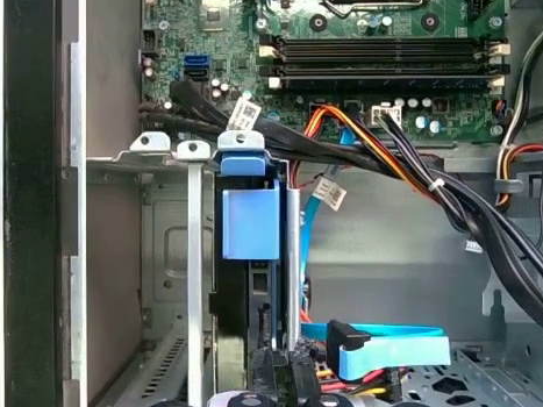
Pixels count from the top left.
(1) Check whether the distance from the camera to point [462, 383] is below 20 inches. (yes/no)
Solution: Yes
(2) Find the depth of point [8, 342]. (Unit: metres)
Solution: 0.156 metres
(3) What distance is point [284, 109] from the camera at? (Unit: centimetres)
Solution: 30.8 centimetres
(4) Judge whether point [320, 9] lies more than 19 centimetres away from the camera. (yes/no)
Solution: Yes
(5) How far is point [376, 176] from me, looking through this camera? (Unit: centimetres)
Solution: 32.8 centimetres
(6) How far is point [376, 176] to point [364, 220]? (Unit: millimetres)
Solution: 32 millimetres
